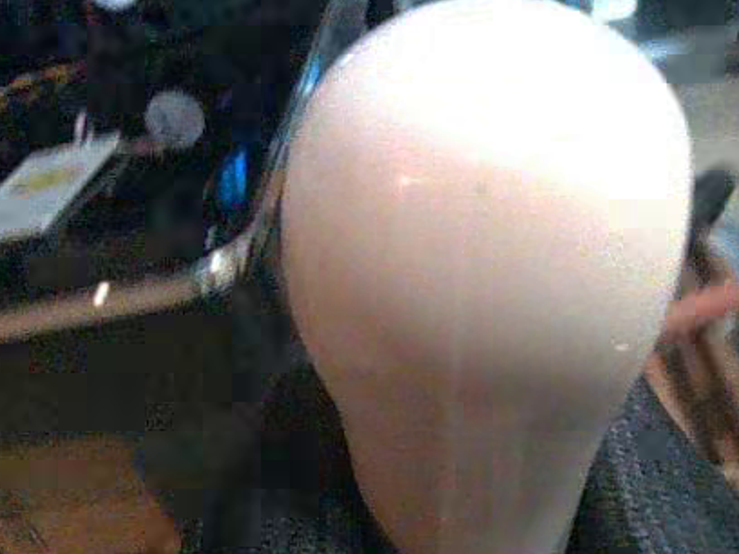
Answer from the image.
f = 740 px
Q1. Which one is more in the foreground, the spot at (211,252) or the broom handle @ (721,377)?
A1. the spot at (211,252)

